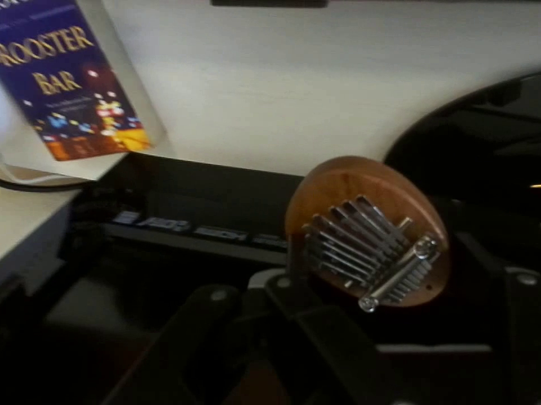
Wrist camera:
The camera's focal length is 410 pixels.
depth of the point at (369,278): 0.160 m
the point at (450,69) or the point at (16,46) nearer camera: the point at (450,69)
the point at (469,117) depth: 0.269 m
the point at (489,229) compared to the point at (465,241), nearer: the point at (465,241)
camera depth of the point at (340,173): 0.150 m
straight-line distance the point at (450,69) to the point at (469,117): 0.035 m
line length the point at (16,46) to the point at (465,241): 0.332 m
